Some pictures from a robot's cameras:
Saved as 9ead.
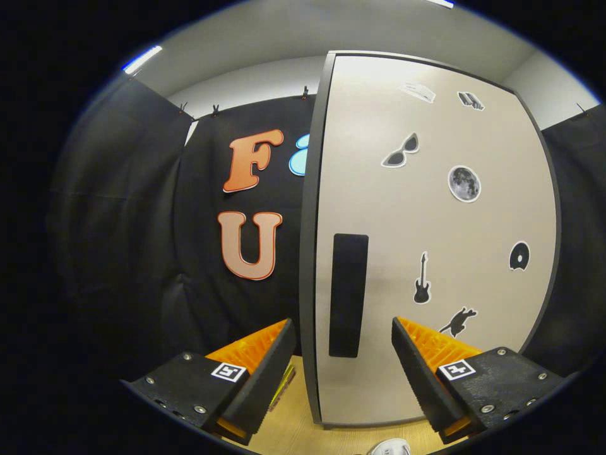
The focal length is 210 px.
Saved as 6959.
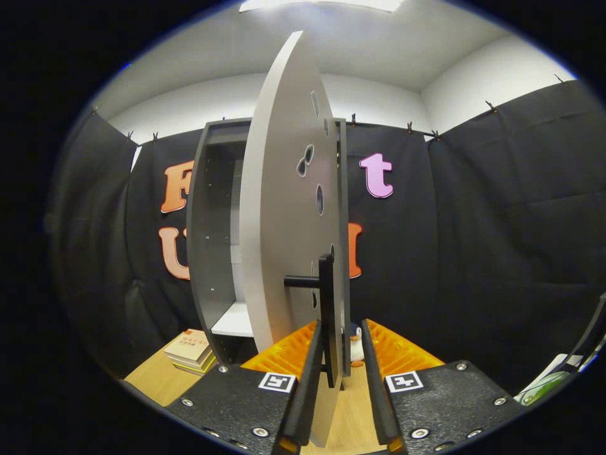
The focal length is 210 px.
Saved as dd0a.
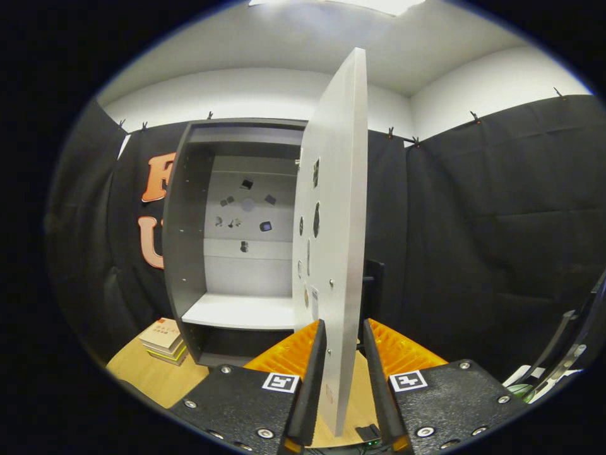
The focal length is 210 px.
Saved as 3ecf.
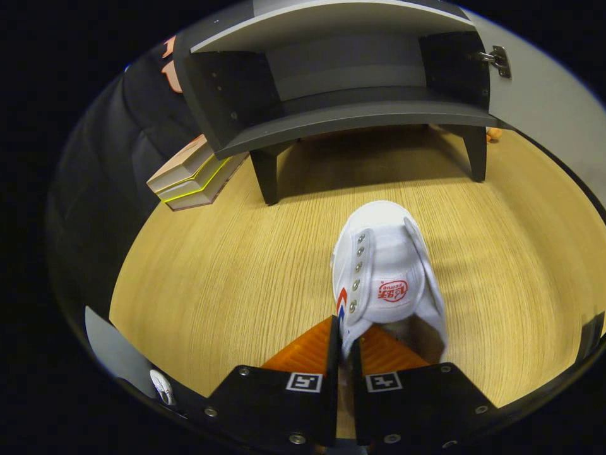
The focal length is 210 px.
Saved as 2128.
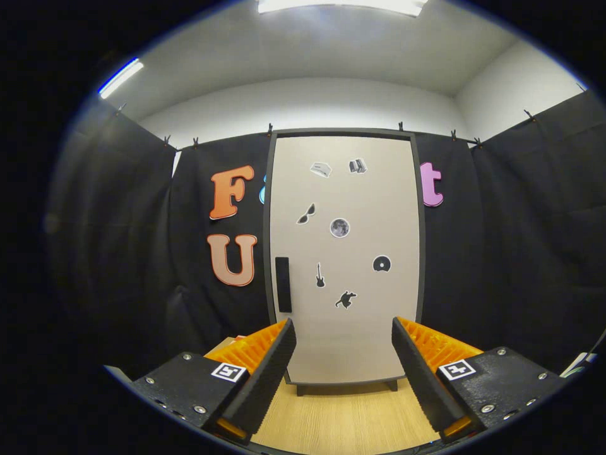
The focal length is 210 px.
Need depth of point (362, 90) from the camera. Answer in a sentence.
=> I'd say 1.200 m.
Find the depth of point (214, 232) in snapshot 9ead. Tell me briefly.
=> Somewhere near 0.893 m.
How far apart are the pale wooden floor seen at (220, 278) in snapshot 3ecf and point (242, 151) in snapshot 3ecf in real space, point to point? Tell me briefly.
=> Best guess: 0.172 m.
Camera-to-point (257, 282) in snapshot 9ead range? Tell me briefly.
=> Close to 0.828 m.
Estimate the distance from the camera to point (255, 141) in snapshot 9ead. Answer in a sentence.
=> I'd say 0.879 m.
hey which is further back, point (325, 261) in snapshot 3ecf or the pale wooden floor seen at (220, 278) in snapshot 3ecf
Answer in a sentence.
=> It would be the pale wooden floor seen at (220, 278) in snapshot 3ecf.
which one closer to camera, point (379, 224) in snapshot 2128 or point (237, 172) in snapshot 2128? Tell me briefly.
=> Point (379, 224) in snapshot 2128, by the look of it.
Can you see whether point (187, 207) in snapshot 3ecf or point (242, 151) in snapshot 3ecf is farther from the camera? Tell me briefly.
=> Point (187, 207) in snapshot 3ecf.
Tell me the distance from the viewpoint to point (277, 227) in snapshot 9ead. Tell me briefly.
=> About 0.808 m from the camera.
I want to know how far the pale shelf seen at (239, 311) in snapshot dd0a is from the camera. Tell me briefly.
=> Roughly 0.534 m from the viewpoint.
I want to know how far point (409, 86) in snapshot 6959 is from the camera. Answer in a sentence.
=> It's 1.255 m away.
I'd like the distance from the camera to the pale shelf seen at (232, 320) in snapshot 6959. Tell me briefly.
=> Approximately 0.493 m.
